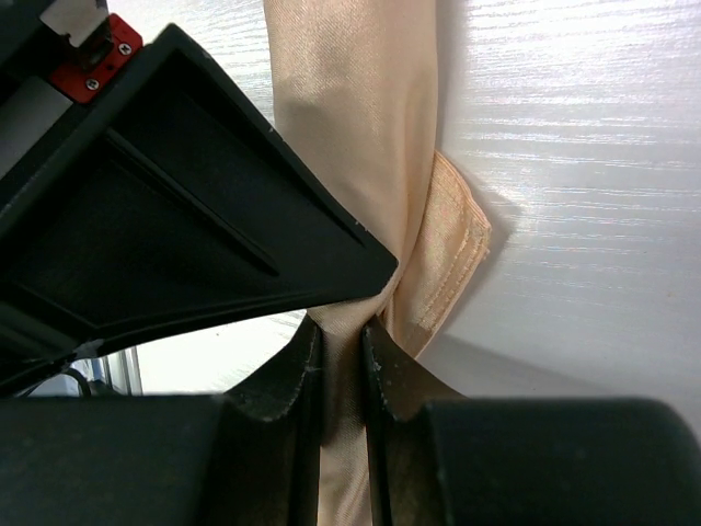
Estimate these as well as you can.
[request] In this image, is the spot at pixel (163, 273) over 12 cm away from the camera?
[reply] nope
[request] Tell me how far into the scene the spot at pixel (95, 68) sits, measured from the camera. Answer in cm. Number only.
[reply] 8.7
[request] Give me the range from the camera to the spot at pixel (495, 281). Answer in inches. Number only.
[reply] 4.9
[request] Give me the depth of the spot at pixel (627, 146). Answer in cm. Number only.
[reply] 9.7
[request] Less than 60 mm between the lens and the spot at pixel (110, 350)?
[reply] nope
